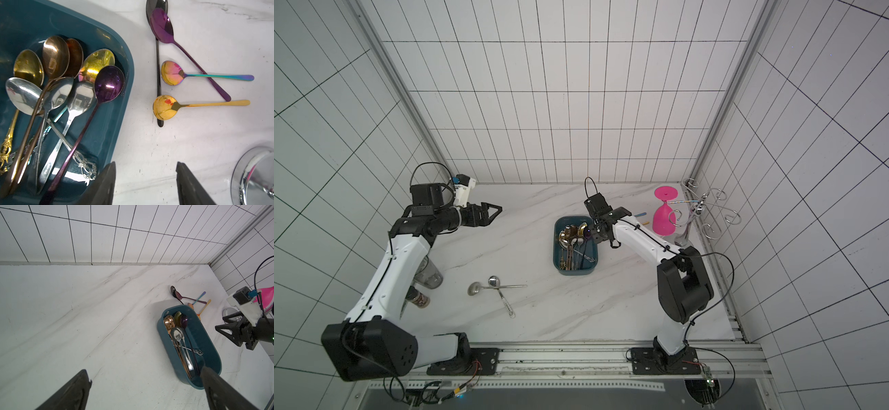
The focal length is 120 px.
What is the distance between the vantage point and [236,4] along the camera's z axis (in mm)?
231

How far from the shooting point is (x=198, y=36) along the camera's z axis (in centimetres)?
22.0

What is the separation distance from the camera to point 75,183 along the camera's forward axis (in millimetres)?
192

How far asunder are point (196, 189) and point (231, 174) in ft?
0.794

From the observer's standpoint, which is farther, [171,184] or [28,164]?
[171,184]

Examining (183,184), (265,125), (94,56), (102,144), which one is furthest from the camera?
(265,125)

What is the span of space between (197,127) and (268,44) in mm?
236

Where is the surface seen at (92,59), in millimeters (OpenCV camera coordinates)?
(-62, -56, 175)

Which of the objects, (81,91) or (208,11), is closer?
(81,91)

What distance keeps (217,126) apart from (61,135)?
269 mm

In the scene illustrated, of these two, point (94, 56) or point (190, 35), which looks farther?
point (190, 35)

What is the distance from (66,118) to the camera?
0.624 feet

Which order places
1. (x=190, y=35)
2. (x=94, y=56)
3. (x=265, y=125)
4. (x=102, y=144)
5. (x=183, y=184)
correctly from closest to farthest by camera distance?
(x=183, y=184), (x=94, y=56), (x=102, y=144), (x=190, y=35), (x=265, y=125)

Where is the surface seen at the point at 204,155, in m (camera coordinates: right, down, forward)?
(0.129, 0.094, 0.220)

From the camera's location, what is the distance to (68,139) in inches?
7.49

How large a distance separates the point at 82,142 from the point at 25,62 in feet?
0.413

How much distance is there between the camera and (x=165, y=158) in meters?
0.211

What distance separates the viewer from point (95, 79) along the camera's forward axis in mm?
172

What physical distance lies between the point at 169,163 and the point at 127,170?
7.4 cm

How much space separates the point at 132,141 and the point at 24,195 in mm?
164

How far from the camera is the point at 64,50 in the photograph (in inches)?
6.71

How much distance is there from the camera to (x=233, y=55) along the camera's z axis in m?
0.229

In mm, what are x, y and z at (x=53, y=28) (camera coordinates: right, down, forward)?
(-106, -89, 163)
